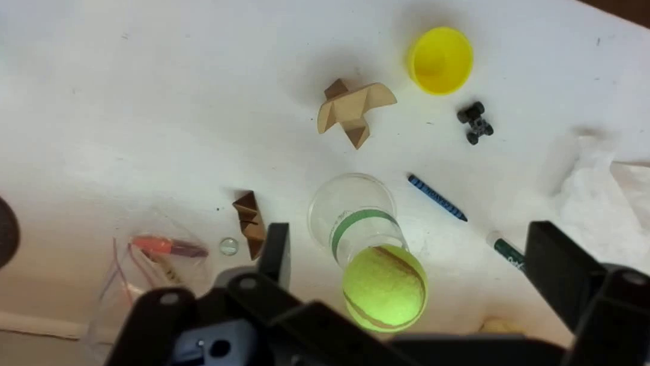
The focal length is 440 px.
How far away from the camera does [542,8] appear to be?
16.67 inches

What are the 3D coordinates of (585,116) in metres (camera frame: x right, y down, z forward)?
(0.276, -0.070, 0.465)

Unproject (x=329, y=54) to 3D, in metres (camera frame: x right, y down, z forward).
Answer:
(0.004, -0.119, 0.405)

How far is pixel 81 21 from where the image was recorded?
1.199 ft

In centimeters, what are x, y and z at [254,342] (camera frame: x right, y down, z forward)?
(-1.8, 4.1, 11.5)

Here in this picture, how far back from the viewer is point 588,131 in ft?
1.546

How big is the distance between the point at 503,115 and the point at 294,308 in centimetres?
41.0

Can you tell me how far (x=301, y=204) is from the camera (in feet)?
1.462

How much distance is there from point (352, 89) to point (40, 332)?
0.391 m

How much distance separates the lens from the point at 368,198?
0.422 meters

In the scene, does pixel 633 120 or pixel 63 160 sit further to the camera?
pixel 633 120

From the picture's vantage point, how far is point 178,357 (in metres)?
0.095

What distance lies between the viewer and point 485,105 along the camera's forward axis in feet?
1.456

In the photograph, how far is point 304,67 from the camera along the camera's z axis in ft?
1.328

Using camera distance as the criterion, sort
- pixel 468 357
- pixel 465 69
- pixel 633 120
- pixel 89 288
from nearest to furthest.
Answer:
pixel 468 357, pixel 465 69, pixel 89 288, pixel 633 120

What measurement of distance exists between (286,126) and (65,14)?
204 millimetres

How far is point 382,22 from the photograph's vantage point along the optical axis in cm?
40.3

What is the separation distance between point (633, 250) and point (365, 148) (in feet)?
1.004

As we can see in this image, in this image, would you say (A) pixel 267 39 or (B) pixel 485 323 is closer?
(A) pixel 267 39

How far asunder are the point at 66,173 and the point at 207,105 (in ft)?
0.465

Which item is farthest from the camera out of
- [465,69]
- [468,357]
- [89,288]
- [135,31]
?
[89,288]

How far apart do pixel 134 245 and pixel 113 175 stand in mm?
71

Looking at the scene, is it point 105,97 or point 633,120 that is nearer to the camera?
point 105,97
